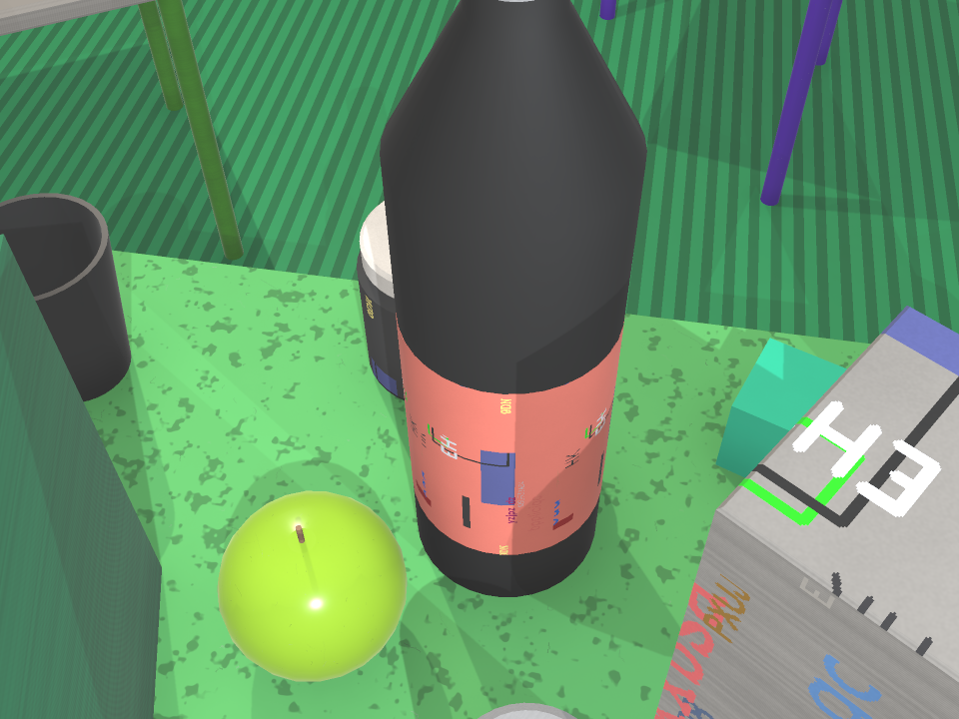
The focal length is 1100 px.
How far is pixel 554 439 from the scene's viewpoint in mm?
421

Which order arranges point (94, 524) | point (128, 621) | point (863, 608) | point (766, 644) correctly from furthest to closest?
point (128, 621) > point (94, 524) > point (766, 644) > point (863, 608)

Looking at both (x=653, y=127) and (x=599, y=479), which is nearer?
(x=599, y=479)

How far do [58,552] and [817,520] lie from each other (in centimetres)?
28.5

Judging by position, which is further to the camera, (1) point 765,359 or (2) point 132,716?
(1) point 765,359

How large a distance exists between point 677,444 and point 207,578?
0.244 m

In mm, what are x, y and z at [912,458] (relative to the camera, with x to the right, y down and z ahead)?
(72, 16, 181)

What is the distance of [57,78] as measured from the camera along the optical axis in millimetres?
1886

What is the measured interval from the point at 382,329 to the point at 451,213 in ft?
0.703

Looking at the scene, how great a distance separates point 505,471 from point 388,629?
0.090 m

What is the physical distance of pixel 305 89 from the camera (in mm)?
1859

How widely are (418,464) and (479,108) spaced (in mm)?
192

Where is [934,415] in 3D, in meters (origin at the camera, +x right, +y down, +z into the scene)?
(0.077, 0.010, 0.187)

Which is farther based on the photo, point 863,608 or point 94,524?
point 94,524

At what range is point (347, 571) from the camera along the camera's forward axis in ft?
1.458

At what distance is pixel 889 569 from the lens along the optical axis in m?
0.168

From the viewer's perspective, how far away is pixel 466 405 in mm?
404

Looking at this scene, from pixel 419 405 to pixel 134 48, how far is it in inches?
67.60

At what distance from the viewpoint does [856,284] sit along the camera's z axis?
1.559 metres

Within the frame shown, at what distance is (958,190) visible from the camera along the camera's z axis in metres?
1.682

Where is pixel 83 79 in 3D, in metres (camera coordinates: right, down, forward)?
(-0.680, -0.481, 1.883)

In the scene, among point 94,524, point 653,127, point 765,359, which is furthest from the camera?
point 653,127

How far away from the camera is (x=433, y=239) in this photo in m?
0.346
